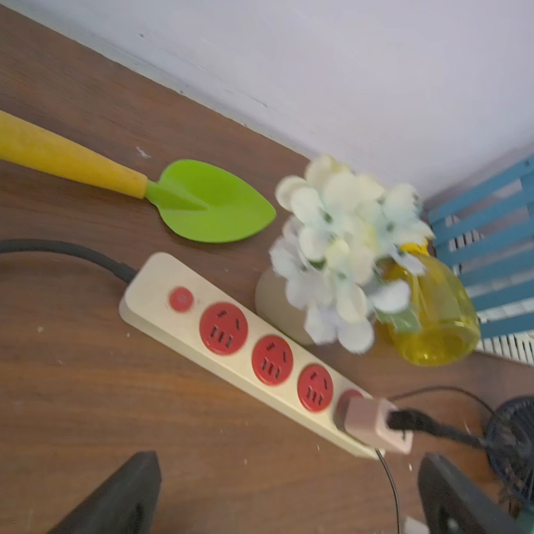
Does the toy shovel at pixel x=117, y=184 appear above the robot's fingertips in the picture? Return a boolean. True.
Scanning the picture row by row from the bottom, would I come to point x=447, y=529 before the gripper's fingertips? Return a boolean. True.
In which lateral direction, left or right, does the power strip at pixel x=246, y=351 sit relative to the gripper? Left.
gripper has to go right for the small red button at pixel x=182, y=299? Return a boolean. False
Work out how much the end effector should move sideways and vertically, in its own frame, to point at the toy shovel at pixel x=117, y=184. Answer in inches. Left by 5.0 inches, up by 1.9 inches.
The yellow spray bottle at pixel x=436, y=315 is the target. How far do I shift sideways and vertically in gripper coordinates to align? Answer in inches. Right by 6.1 inches, down by 3.1 inches.
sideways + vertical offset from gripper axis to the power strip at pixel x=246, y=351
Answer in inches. Left by 1.2 inches, down by 2.5 inches.
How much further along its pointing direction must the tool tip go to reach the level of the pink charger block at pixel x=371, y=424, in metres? ~0.102 metres.
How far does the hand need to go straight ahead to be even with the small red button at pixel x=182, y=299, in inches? ~5.0 inches.
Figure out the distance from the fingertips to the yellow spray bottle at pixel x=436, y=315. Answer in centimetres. ~26.3 centimetres.
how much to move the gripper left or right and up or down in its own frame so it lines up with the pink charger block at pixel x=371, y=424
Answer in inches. Right by 2.7 inches, down by 4.4 inches.
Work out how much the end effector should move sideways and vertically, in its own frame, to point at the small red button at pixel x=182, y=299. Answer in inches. Left by 3.0 inches, down by 0.8 inches.
